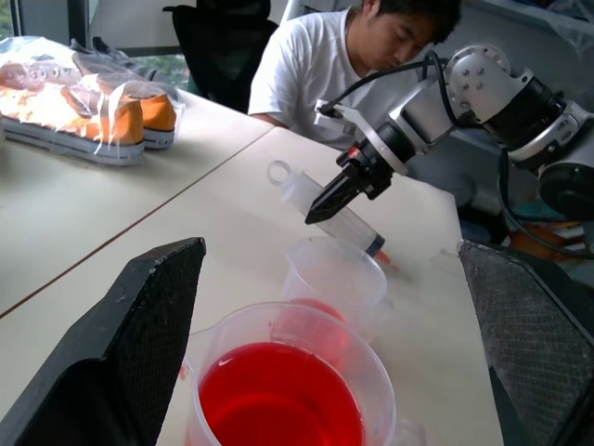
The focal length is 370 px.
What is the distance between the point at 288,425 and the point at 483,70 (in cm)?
31.9

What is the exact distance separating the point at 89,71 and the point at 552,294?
1.756 ft

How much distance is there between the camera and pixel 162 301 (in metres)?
0.07

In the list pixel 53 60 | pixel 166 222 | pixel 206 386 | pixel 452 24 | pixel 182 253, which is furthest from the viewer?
pixel 452 24

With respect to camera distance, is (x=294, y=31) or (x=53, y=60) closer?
(x=53, y=60)

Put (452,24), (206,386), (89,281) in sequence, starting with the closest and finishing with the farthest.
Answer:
(206,386), (89,281), (452,24)

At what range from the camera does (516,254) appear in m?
0.08

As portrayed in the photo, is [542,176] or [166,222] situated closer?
[542,176]

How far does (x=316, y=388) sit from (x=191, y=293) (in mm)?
143

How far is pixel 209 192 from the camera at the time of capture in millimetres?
464

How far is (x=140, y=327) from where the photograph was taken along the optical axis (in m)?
0.06

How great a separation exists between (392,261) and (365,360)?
280mm

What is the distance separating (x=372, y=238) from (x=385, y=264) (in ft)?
0.17

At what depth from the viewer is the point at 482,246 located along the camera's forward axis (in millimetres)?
89

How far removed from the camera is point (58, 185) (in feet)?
1.27

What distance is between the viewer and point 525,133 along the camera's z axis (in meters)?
0.33

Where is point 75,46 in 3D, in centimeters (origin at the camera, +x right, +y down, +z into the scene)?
(-38.1, -30.9, 62.4)

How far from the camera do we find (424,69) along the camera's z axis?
14.80 inches

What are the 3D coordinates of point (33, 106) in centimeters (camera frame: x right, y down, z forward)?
(-31.1, -14.1, 42.8)

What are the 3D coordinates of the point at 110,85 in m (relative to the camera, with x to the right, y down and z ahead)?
(-0.225, -0.171, 0.440)

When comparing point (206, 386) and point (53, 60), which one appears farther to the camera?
point (53, 60)

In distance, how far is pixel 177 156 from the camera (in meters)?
0.52

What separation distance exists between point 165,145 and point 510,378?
1.676 feet
